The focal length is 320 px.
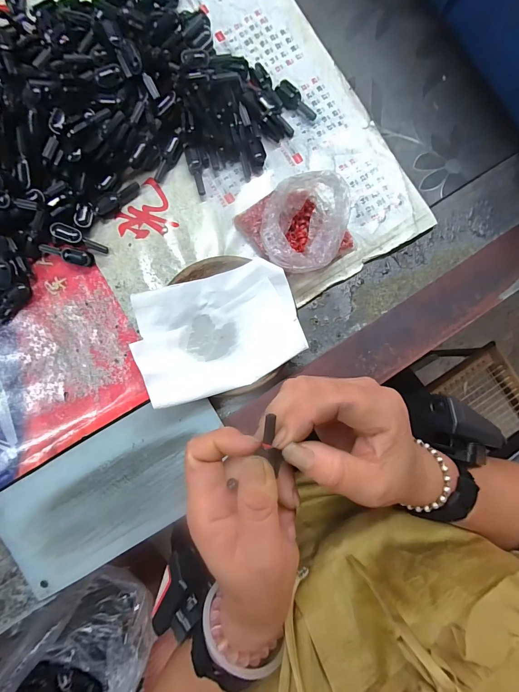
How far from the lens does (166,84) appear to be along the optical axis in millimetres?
259

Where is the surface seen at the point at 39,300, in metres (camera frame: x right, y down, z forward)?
(-0.189, -0.039, 0.273)

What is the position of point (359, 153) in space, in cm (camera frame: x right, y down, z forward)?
(8.9, -17.3, 28.5)

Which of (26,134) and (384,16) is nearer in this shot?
(26,134)

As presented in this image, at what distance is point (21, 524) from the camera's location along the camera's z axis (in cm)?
25.5

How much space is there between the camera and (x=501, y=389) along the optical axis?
0.63m

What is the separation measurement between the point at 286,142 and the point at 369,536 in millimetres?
353

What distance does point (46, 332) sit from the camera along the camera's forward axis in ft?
0.88

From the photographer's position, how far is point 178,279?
25.9cm

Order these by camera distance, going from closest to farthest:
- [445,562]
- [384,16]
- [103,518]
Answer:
[445,562] < [103,518] < [384,16]

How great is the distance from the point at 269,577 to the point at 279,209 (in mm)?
247

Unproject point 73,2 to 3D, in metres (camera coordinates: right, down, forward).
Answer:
(-0.165, -0.305, 0.281)

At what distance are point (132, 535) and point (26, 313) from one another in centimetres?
20.5

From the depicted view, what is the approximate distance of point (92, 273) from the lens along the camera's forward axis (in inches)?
10.83

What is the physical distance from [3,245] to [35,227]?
0.03m

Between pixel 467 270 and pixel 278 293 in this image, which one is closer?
pixel 278 293

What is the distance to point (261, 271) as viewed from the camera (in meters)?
0.25

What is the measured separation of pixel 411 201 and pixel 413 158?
1.69 inches

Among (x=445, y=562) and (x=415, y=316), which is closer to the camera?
(x=445, y=562)

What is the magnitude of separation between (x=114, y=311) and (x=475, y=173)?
0.35 meters

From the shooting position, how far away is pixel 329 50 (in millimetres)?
293

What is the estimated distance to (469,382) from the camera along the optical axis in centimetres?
62.2

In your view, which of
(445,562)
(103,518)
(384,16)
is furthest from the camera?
(384,16)
